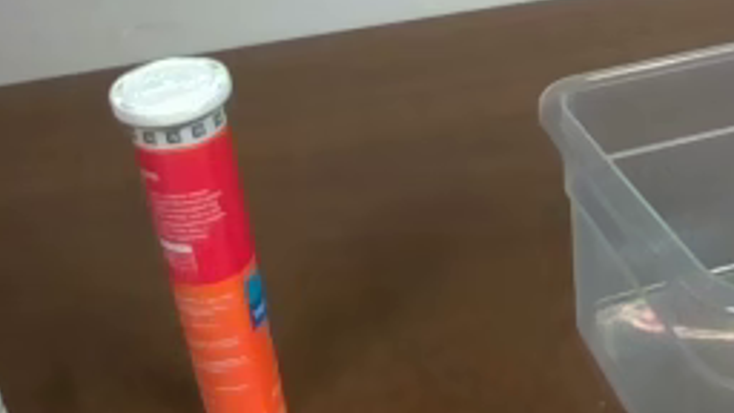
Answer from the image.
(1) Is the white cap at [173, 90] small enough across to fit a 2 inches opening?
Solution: Yes.
